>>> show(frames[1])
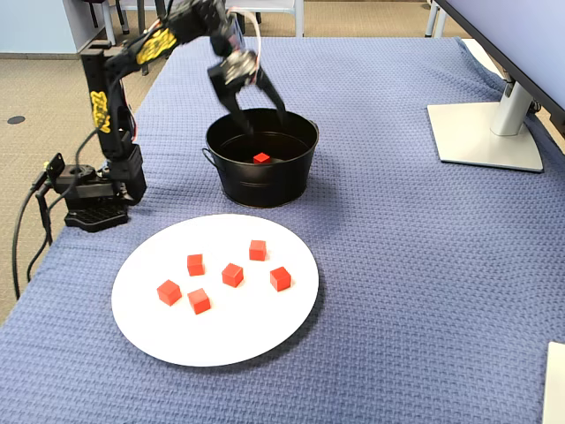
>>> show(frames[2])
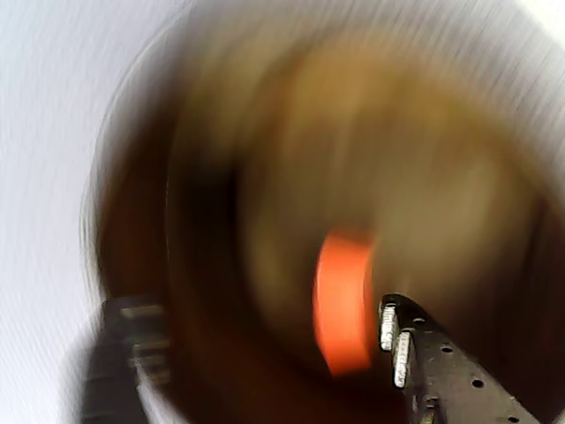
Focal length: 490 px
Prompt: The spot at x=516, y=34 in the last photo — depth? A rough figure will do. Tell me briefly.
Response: It's 182 millimetres away.

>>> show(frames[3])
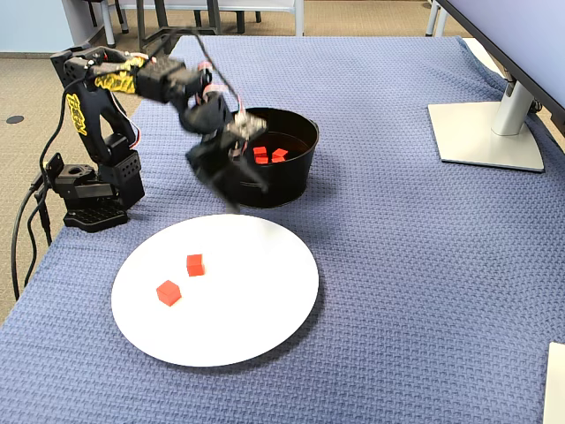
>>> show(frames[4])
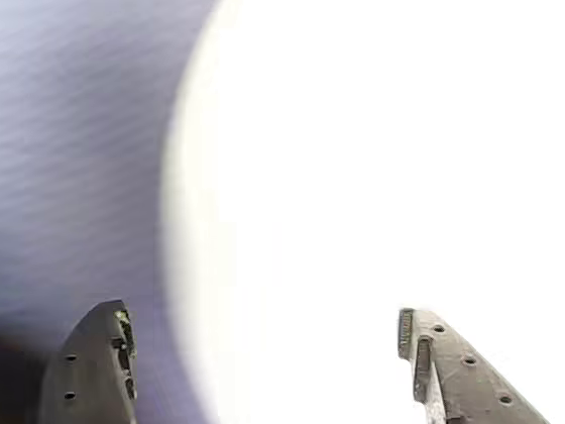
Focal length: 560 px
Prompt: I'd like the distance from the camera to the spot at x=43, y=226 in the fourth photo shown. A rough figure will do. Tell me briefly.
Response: Approximately 170 millimetres.

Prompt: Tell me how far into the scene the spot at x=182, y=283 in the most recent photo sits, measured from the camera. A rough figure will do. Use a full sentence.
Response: The spot at x=182, y=283 in the most recent photo sits about 183 millimetres away.

